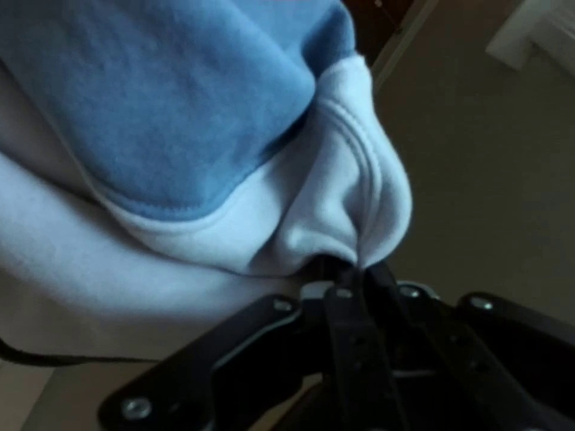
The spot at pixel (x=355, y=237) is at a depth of 14.6 cm.
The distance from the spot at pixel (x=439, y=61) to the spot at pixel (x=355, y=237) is 63.9 cm.
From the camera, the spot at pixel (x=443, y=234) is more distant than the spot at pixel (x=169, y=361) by 39.2 cm.
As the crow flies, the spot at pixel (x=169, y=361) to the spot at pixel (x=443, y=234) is 43.9 cm.
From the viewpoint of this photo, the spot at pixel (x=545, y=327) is 11.1 cm away.
